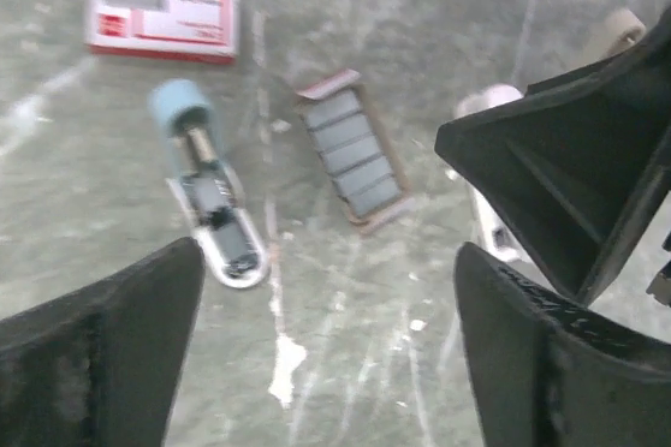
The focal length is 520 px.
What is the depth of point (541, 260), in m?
0.158
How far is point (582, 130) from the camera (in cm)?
14.1
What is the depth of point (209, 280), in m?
0.266
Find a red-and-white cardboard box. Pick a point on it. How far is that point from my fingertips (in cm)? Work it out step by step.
Where the fingertips would meet: pixel (326, 251), depth ≈ 14.9 cm
Red-and-white cardboard box: pixel (162, 18), depth ≈ 25.1 cm
Forward = object depth - fingertip depth = 25.1 - 14.9 = 10.2 cm
Right of the fingertips ≈ -8.3 cm
Down from the fingertips ≈ -10.1 cm
Total distance = √(forward² + right² + down²) = √(10.2² + (-8.3)² + (-10.1)²) = 16.6 cm
